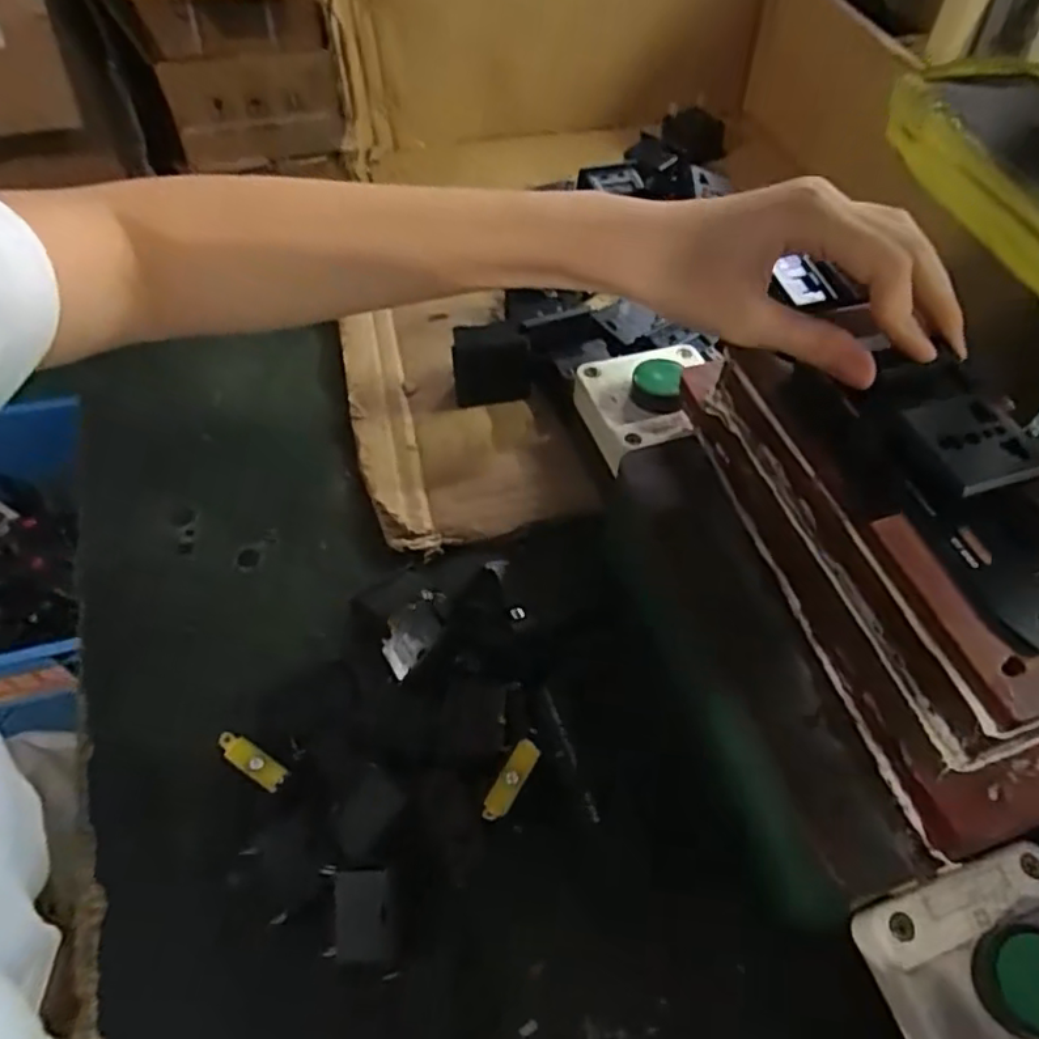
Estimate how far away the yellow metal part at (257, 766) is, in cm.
29.3
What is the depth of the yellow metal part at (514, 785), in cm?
28.3
